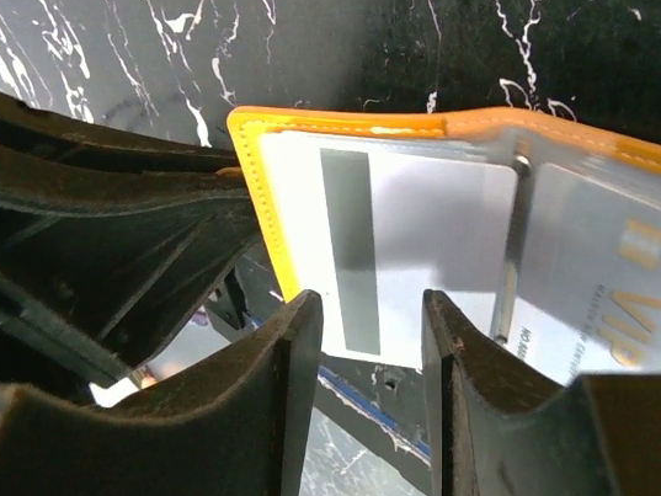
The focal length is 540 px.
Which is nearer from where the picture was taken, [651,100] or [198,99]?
[651,100]

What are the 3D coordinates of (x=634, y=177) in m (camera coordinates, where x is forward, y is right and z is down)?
(0.104, 0.063, -0.015)

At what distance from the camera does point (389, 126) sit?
13.0 cm

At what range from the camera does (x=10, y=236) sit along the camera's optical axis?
5.02 inches

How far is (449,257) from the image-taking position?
0.476ft

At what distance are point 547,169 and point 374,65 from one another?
0.061 m

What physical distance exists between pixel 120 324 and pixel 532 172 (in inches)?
4.95

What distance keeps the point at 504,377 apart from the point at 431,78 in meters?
0.088

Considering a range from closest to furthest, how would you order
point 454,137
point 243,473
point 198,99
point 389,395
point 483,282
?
point 243,473, point 454,137, point 483,282, point 198,99, point 389,395

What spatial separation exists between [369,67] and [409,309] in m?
0.073

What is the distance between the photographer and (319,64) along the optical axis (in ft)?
0.552

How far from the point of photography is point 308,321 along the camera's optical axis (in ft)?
0.436

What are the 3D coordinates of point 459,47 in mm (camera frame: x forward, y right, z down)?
(128, 32, -50)

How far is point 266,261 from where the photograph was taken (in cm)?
30.2

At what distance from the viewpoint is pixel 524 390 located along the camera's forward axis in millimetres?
74

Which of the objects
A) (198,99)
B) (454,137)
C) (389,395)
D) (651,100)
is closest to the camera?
(651,100)

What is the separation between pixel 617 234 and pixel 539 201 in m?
0.020

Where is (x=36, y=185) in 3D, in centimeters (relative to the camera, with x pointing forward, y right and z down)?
(12.3, -6.3, -1.4)

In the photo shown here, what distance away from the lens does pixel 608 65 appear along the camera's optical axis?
0.104m

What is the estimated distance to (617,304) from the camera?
12.0 cm

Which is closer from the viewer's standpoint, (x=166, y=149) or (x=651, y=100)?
(x=651, y=100)

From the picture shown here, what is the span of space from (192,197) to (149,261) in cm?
2.4

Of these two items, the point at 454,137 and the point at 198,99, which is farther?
the point at 198,99
